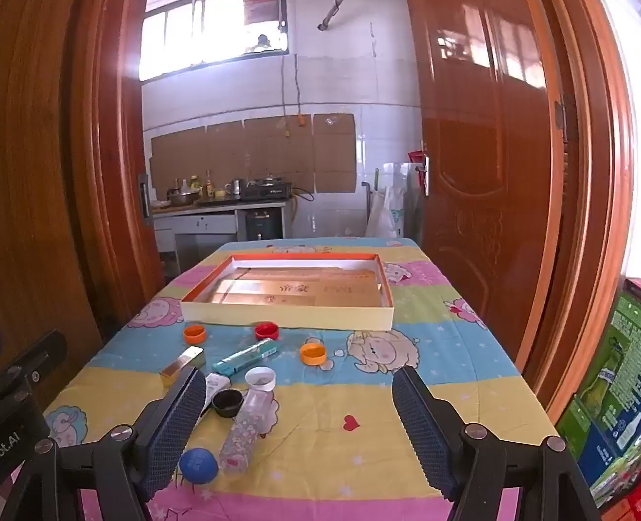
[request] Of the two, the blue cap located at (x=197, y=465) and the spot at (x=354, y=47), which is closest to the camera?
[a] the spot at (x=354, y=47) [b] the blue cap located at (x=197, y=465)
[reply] b
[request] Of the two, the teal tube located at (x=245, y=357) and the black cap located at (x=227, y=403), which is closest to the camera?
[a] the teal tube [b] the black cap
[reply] b
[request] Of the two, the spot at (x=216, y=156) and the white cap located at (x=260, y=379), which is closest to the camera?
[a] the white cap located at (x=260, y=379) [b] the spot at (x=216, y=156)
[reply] a
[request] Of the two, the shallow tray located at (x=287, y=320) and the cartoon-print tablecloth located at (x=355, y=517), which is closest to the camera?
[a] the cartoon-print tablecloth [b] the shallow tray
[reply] a
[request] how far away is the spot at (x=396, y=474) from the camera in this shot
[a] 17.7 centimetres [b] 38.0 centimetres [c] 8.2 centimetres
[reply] a
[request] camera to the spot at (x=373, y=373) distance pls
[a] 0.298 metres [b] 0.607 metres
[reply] a
